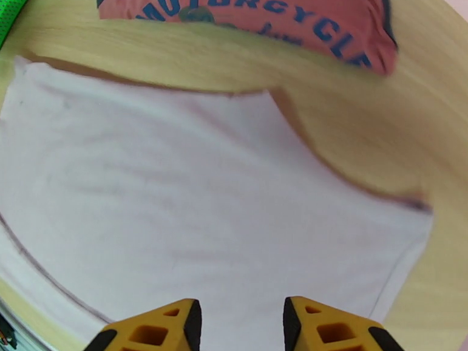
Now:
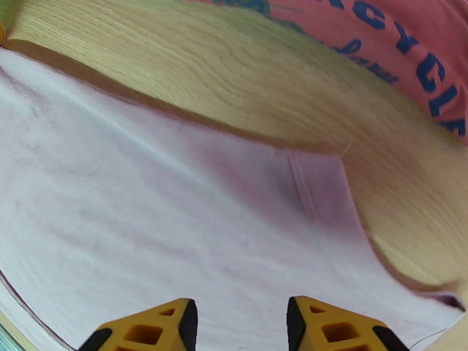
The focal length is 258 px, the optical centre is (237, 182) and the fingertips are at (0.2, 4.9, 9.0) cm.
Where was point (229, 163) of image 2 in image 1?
[202, 110]
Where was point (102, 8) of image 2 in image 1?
[110, 33]
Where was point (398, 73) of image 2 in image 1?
[301, 36]
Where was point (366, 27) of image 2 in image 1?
[272, 14]
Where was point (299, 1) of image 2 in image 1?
[230, 10]
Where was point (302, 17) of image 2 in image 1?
[233, 18]
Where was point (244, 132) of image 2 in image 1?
[209, 90]
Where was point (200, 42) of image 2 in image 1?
[177, 46]
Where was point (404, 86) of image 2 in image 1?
[309, 43]
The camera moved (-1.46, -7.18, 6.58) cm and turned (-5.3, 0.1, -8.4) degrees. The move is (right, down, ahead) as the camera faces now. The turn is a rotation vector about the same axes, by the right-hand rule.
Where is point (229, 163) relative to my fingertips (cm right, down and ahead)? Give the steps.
Same point in image 1: (202, 110)
Lens distortion: small
Without the rotation = (202, 110) rotated by (5.3, -0.1, 8.4) degrees = (213, 79)
Shift in y = 79 − 163 = -84 px
Pixels from centre = 79 − 182 = -103 px
Depth = (focal length × move down − pixels from centre × move ahead) / shift = (258 × (-7.18) − (-103) × 6.58) / (-84) = (-1852.44 − (-677.74)) / (-84) = -1174.7 / (-84) = 14.0 cm
Right of the camera = (x − centre x) × depth / focal length = (229 − 237) × 14.0 / 258 = -0.4 cm
Down from the camera = (y − centre y) × depth / focal length = (163 − 182) × 14.0 / 258 = -1.0 cm
From the fingertips = (right, down, depth) − fingertips = (-0.4, -1.0, 14.0) − (0.2, 4.9, 9.0) = (-0.6, -5.9, 5.0) cm
Would the fingertips close on that exact spot? no
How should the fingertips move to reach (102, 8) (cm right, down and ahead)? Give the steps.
Same point in image 1: (110, 33)
Lens distortion: too large to triangulate
Depth by eye ≈ 12.3 cm
Right of the camera ≈ -9.3 cm
Down from the camera ≈ -12.1 cm
From the fingertips = (right, down, depth) − fingertips = (-9.3, -12.1, 12.3) − (0.2, 4.9, 9.0) = (-9.5, -17.0, 3.3) cm
Would the fingertips close on that exact spot? no
